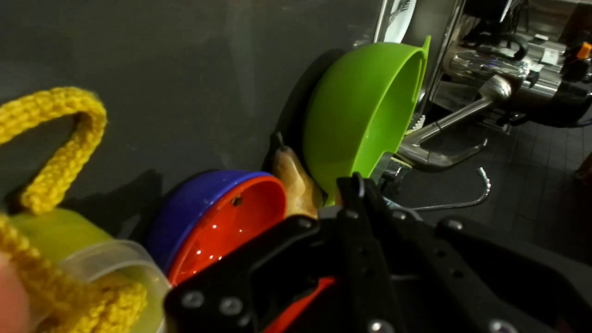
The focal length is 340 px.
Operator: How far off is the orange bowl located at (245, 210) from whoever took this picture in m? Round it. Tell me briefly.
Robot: Looks like 0.32 meters.
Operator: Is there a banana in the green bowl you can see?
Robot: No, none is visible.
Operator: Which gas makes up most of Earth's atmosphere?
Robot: Nitrogen.
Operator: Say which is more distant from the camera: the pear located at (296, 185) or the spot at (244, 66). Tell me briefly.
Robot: the pear located at (296, 185)
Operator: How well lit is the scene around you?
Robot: Rather dim, with dark shadows.
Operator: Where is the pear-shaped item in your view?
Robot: It is on the dark surface, next to the green bowl.
